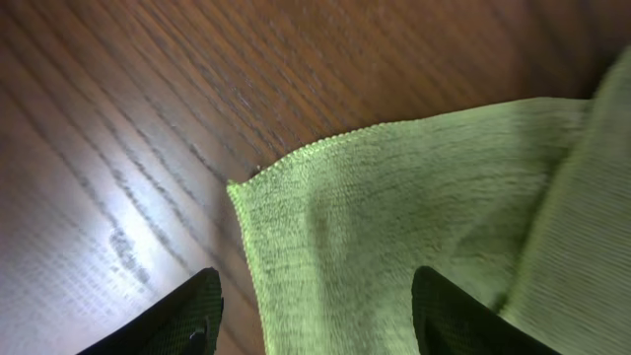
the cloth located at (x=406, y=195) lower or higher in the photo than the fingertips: higher
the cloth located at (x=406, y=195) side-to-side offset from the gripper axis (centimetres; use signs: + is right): +4
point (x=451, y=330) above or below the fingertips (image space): below
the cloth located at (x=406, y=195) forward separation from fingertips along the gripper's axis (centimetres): 5
